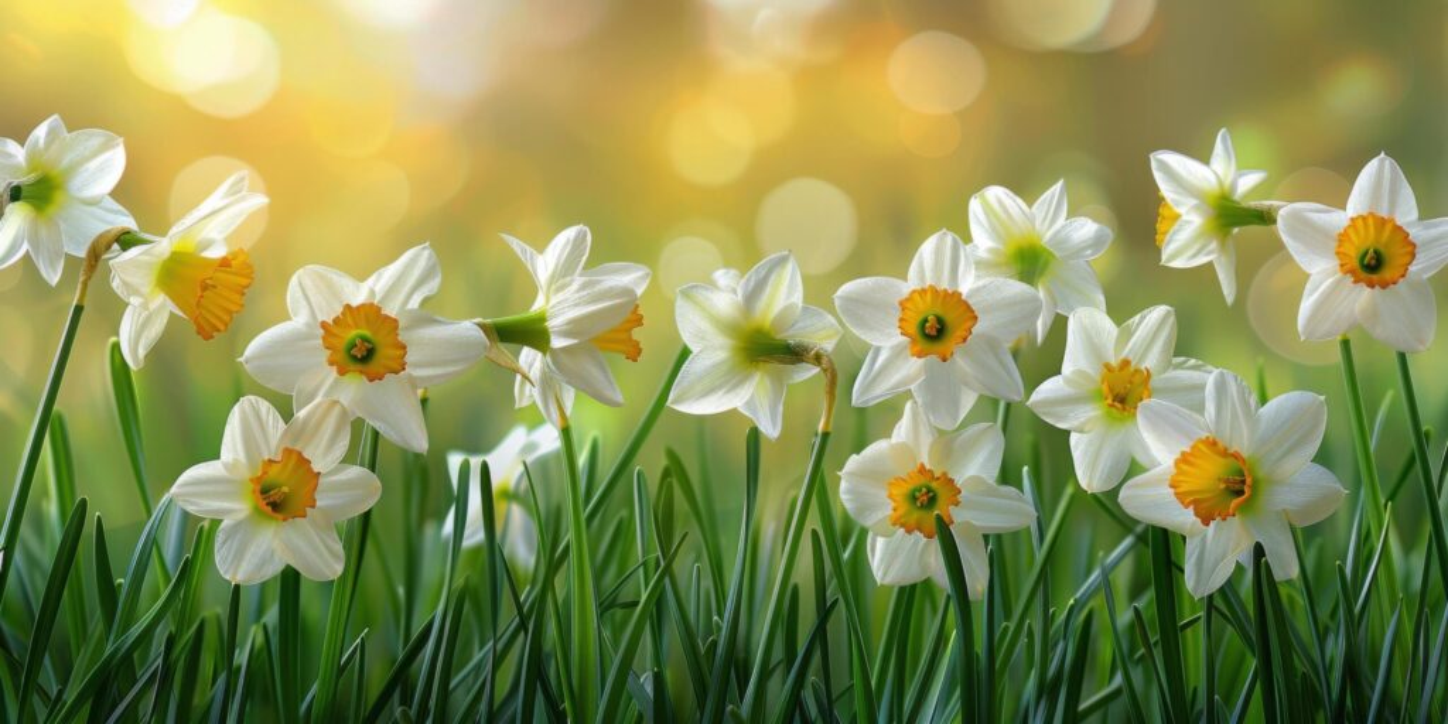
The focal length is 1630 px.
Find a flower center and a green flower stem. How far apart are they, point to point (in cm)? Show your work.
Flower center: pixel (207, 287), depth ≈ 50.7 cm
Green flower stem: pixel (1362, 436), depth ≈ 55.1 cm
Difference in the image plane ≈ 37.8 cm
Depth difference = 55.1 - 50.7 = 4.4 cm
Distance = √(difference in the image plane² + depth difference²) = √(37.8² + 4.4²) = 38.1 cm
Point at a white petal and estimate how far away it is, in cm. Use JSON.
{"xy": [713, 382], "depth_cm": 50.7}
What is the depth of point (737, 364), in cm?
50.8
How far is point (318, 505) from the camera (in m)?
0.487
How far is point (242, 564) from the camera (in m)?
0.488
